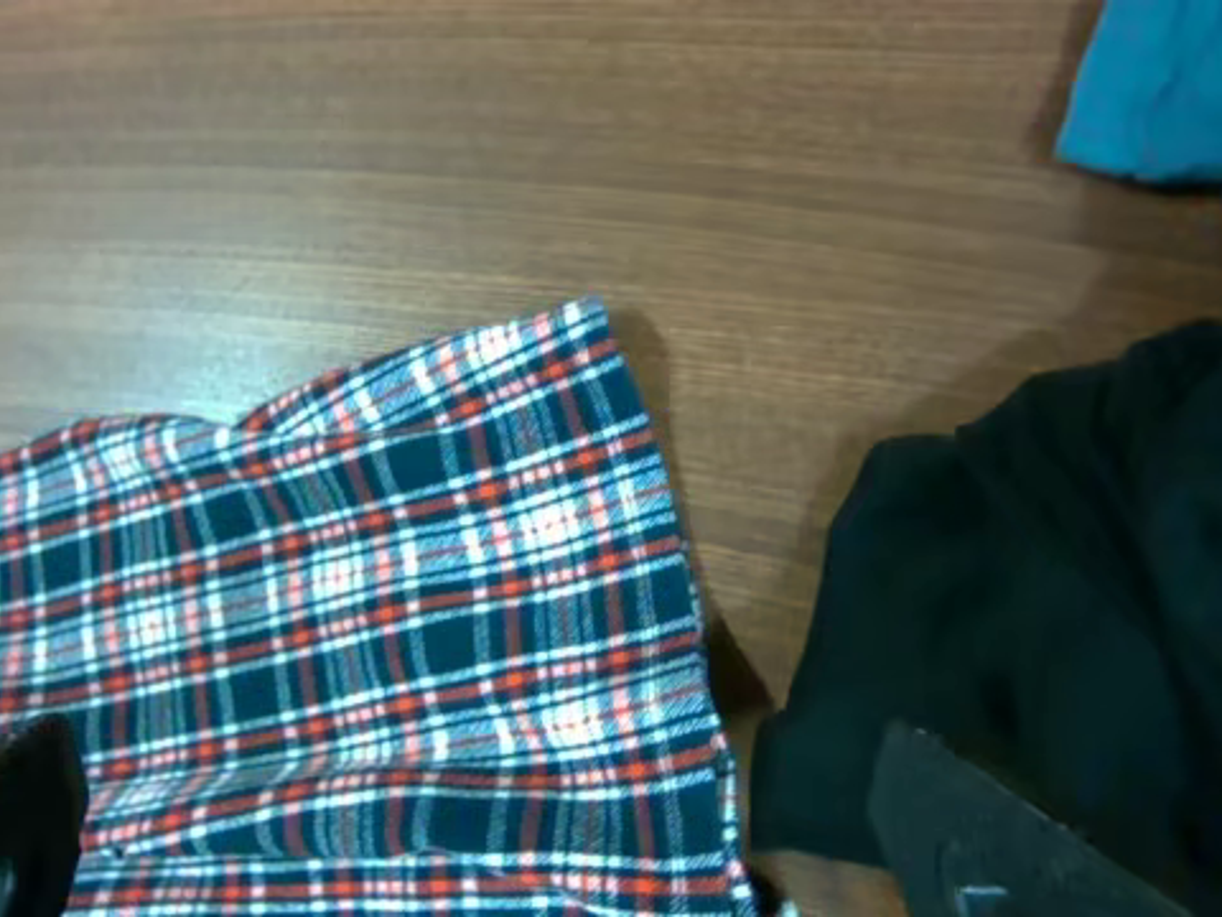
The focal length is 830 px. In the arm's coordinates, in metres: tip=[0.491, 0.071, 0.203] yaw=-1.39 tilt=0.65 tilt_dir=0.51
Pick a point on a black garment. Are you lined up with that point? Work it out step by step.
Black garment: pixel (1070, 597)
Going straight down, the gripper lands at: (634, 659)
Gap right in the image ≈ 0.110 m
Gap up in the image ≈ 0.020 m
Image right, in the arm's axes = (cos(yaw), sin(yaw)) = (cos(-1.39), sin(-1.39)) = (0.180, -0.984)
Image up, in the arm's axes = (-sin(yaw), cos(yaw)) = (0.984, 0.180)
Move = gap right · image right + gap up · image up = 0.110 · (0.180, -0.984) + 0.020 · (0.984, 0.180) = (0.039, -0.105) m
Goal = tip + move = (0.491, 0.071) + (0.039, -0.105) = (0.530, -0.034) m
Length of the move = √(0.039² + (-0.105)²) = 0.112 m
Lined up (within 0.02 m)? 0.112 ≥ 0.02, so no
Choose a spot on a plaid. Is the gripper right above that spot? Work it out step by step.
Plaid: pixel (339, 602)
Going straight down, the gripper lands at: (634, 659)
Gap right in the image ≈ -0.116 m
Gap up in the image ≈ 0.018 m
Image right, in the arm's axes = (cos(yaw), sin(yaw)) = (cos(-1.39), sin(-1.39)) = (0.180, -0.984)
Image up, in the arm's axes = (-sin(yaw), cos(yaw)) = (0.984, 0.180)
Move = gap right · image right + gap up · image up = -0.116 · (0.180, -0.984) + 0.018 · (0.984, 0.180) = (-0.003, 0.117) m
Goal = tip + move = (0.491, 0.071) + (-0.003, 0.117) = (0.488, 0.188) m
Length of the move = √((-0.003)² + 0.117²) = 0.117 m
Lined up (within 0.02 m)? 0.117 ≥ 0.02, so no
